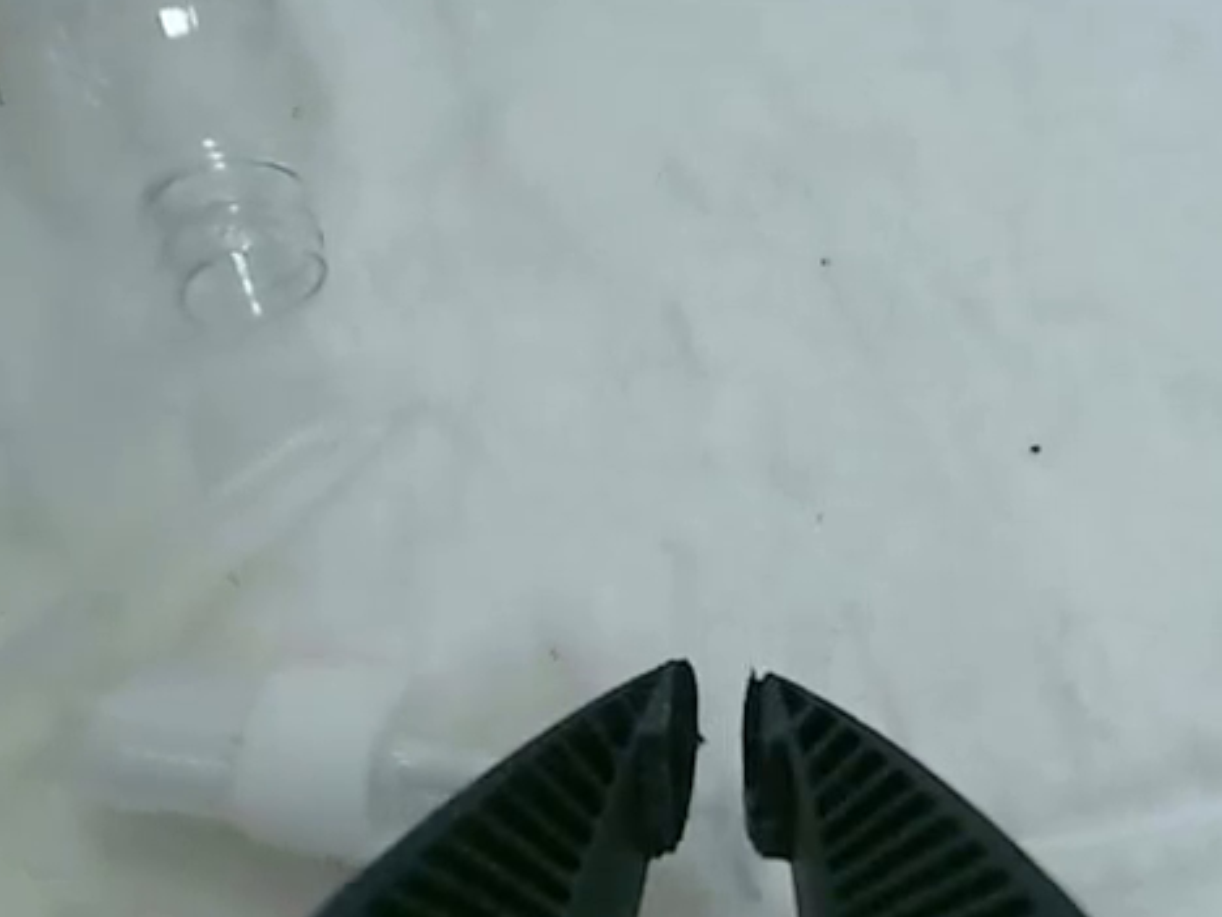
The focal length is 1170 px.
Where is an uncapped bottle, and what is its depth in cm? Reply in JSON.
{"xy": [202, 171], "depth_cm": 17.5}
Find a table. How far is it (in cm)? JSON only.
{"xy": [1082, 312], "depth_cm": 16.2}
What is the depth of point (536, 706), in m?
0.156
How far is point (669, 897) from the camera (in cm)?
15.1
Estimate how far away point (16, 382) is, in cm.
17.1
